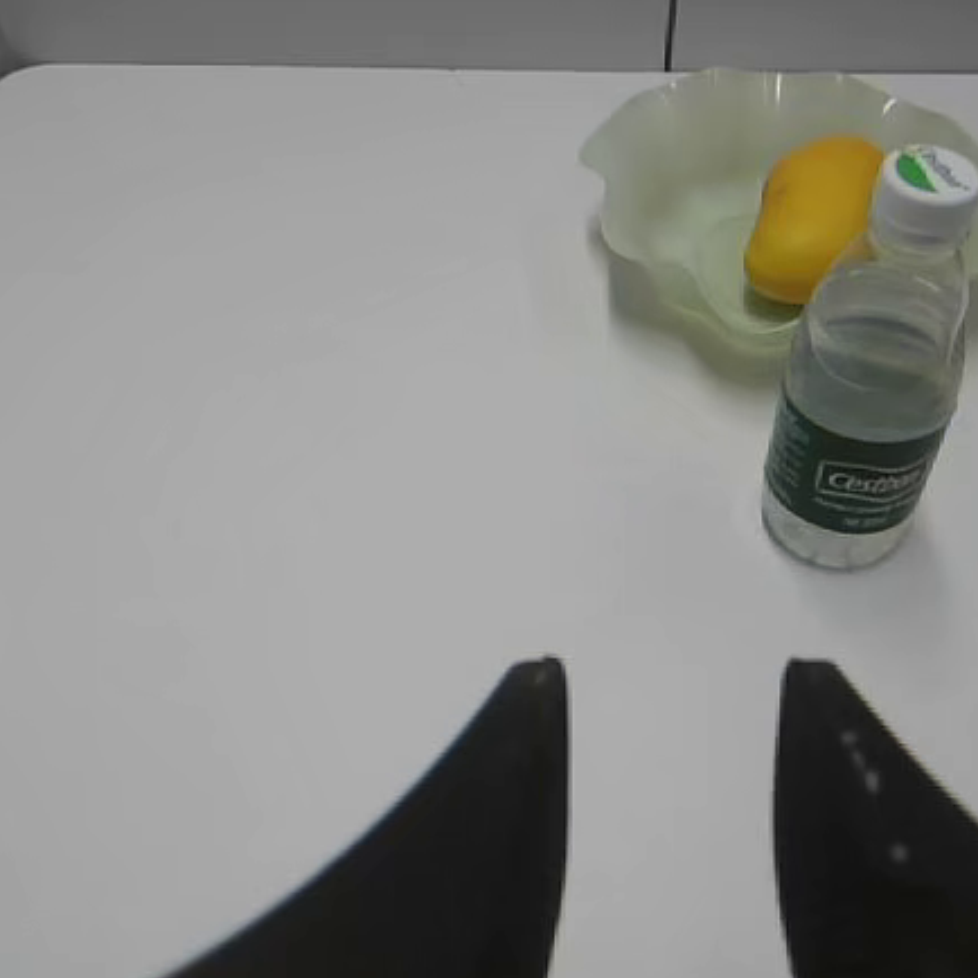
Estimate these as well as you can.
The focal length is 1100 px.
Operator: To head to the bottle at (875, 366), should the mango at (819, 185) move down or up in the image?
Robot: Down.
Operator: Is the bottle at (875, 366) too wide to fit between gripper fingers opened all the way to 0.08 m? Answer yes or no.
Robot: No.
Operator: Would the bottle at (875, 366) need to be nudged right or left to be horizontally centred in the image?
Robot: Left.
